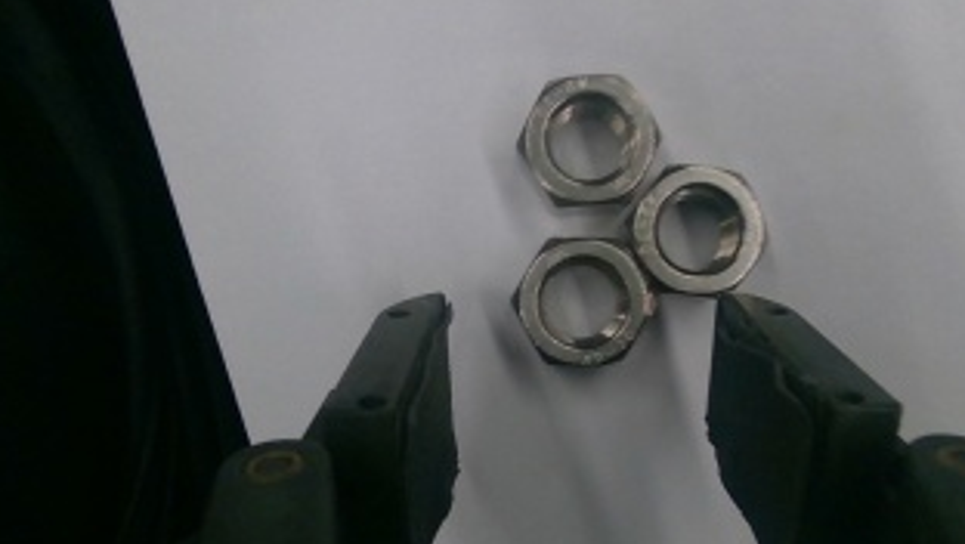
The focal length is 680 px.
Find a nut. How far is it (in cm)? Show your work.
Pixel: (595, 97)
Edges: (551, 82), (627, 195)
Span in pixels = √((627 - 551)² + (195 - 82)²) = 136 px
True span ≈ 2.2 cm
Distance from the camera = focal length · true span / span in pixels = 680 · 2.2 / 136 = 11.0 cm
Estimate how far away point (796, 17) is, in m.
0.118
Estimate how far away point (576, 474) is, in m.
0.119
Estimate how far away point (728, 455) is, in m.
0.091
